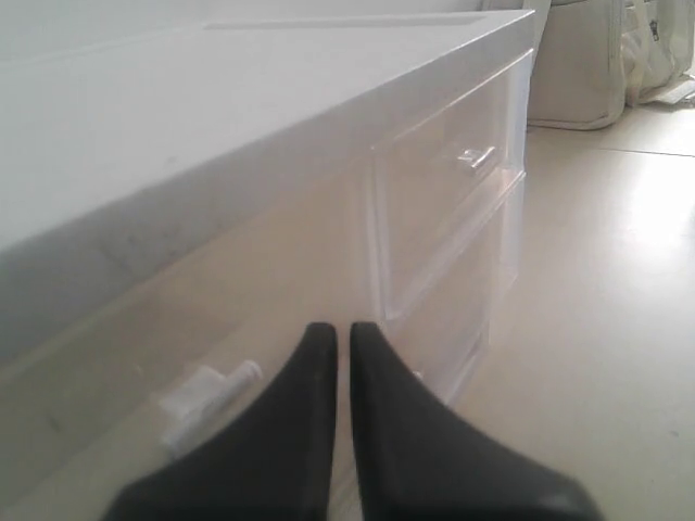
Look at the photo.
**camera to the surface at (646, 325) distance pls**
39.8 centimeters.

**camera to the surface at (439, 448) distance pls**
6.3 centimeters.

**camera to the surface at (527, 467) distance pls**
5.7 centimeters.

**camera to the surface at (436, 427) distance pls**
7.0 centimeters.

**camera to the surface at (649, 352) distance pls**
37.3 centimeters.

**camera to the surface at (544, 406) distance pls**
34.6 centimeters.

